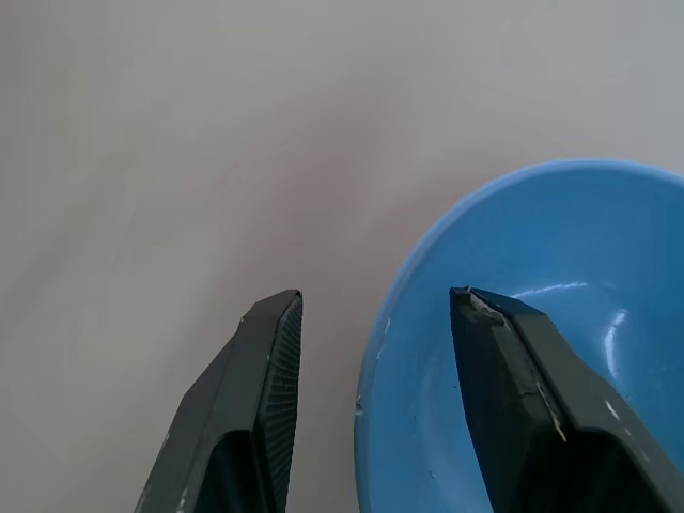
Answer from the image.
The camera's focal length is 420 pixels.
| extra depth of the point at (x=586, y=284) over the point at (x=463, y=354) | 40 millimetres. |
| extra depth of the point at (x=175, y=219) over the point at (x=269, y=413) | 91 millimetres. |
| extra depth of the point at (x=353, y=221) over the point at (x=547, y=255) | 33 millimetres. |
